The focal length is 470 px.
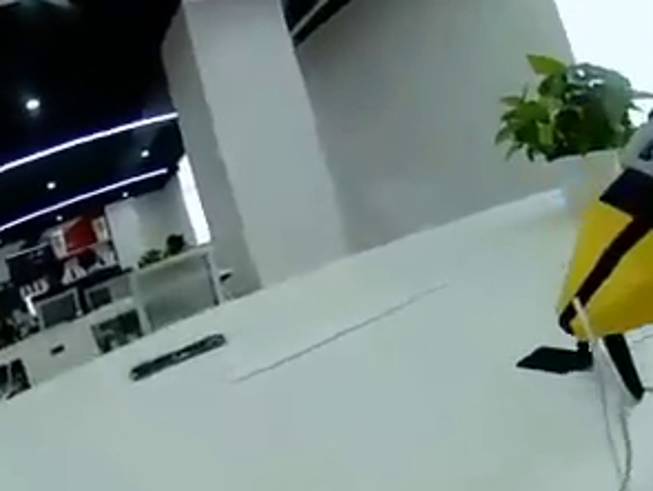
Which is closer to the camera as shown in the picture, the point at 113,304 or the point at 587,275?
the point at 587,275

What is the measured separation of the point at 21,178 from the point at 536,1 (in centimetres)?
525.9

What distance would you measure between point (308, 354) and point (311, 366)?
4.4 cm

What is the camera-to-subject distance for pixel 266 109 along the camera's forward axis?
112.89 inches

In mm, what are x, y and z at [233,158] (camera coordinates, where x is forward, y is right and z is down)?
(2750, -553, -534)

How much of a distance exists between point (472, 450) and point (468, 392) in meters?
0.07

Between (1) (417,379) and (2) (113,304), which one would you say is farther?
(2) (113,304)

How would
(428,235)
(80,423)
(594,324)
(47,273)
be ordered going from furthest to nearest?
(47,273) → (428,235) → (80,423) → (594,324)

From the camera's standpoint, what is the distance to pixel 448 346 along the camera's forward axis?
0.40 m

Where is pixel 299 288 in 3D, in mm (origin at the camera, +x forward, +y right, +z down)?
(973, -55, 89)

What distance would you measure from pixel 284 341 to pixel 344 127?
11.444 ft

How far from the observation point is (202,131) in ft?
9.54

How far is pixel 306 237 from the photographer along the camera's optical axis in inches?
114.84

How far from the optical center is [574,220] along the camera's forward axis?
2.855ft

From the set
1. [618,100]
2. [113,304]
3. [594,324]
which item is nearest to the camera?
[594,324]

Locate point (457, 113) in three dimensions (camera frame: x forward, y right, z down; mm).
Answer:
(2858, 819, -868)

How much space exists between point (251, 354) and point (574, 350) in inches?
15.46

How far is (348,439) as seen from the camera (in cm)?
28.6

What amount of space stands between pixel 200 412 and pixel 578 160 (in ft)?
2.74

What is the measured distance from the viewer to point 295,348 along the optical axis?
535 millimetres

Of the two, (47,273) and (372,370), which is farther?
(47,273)

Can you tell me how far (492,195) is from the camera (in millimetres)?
2802

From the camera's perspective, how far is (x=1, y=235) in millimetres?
4911
